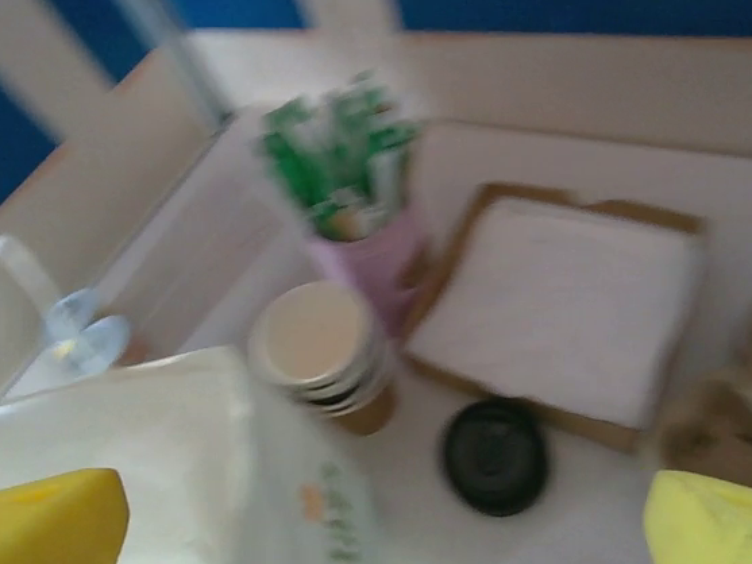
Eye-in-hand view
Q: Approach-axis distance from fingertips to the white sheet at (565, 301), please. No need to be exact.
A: 37cm
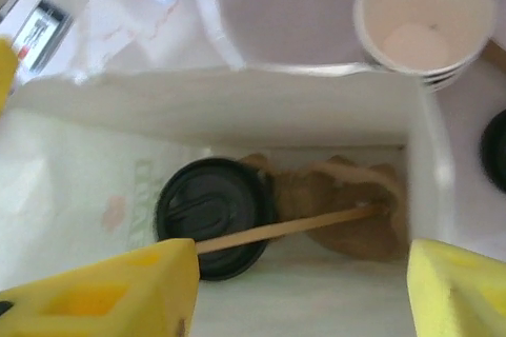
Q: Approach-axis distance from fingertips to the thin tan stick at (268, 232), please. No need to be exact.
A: 14cm
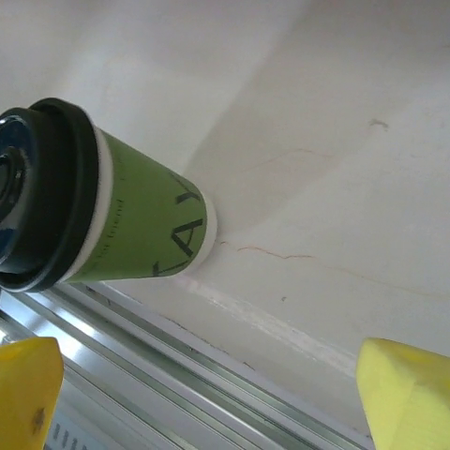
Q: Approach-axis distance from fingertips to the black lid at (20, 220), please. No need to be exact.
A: 5cm
